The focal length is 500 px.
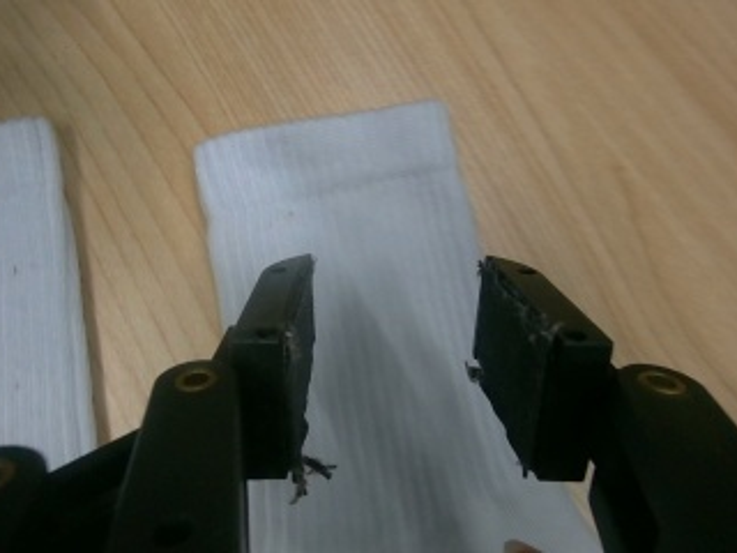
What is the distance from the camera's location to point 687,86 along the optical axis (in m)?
0.162

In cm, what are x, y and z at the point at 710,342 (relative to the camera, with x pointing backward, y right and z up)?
(-14.0, 9.4, -1.8)

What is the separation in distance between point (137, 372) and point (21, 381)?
2.6cm

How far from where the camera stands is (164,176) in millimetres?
134

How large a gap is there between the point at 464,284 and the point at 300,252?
45 millimetres

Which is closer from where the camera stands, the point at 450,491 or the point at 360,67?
the point at 450,491

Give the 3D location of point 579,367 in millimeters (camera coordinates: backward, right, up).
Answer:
(-72, 30, -13)

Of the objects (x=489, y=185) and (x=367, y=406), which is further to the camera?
(x=489, y=185)

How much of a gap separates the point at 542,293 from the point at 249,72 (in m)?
0.108

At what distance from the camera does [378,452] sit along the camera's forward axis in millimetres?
122

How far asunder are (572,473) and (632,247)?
9.0cm

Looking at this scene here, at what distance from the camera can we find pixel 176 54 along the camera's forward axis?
0.144 m

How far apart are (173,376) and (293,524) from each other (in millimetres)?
64

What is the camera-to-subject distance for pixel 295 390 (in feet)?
0.254

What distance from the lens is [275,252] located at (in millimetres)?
132

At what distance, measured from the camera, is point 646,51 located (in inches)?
6.46

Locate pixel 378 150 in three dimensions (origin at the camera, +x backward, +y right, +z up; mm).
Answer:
(-143, 3, 36)

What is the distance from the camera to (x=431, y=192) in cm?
14.2

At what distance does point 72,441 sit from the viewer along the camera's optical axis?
11.2 centimetres

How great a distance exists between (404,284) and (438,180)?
32 mm
